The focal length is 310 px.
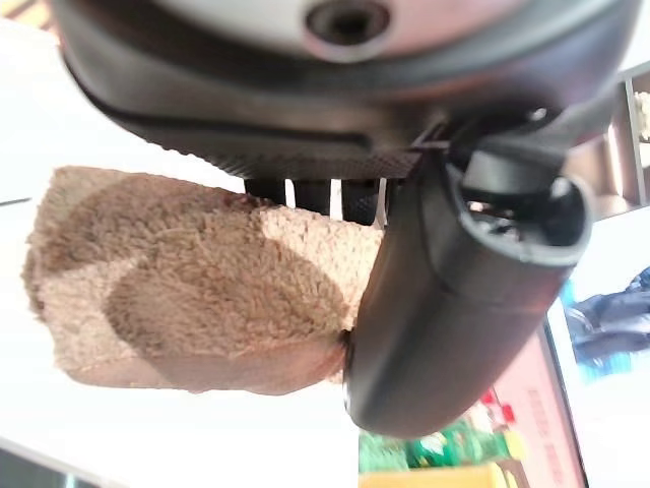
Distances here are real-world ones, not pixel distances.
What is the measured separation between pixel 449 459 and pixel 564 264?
43.5cm

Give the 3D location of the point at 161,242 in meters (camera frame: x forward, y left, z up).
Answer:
(0.089, 0.052, 0.005)

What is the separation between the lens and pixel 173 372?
91 mm

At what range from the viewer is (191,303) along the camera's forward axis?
90 millimetres

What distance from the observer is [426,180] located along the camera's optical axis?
0.060 meters

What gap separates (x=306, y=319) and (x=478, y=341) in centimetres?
4.4

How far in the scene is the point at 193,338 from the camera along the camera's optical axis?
90 millimetres

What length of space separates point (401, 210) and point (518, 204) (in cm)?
2.2

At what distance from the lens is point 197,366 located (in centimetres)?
9.1

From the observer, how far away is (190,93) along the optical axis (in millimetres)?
52

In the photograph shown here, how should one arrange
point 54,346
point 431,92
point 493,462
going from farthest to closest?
point 493,462
point 54,346
point 431,92

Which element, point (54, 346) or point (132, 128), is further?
point (54, 346)

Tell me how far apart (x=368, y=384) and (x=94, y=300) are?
0.084 meters

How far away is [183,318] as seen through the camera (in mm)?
91

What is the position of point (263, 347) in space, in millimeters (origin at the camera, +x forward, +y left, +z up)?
(87, 22, -25)

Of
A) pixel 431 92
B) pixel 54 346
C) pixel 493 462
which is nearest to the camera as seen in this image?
pixel 431 92

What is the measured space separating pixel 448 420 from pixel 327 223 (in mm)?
66

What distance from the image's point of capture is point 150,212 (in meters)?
0.090

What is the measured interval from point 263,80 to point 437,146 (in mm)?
34

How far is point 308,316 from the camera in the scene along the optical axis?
87 millimetres

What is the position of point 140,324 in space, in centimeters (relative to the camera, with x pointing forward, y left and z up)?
(9.1, 5.9, -2.0)

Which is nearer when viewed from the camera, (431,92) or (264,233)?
(431,92)

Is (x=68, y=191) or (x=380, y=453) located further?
(x=380, y=453)
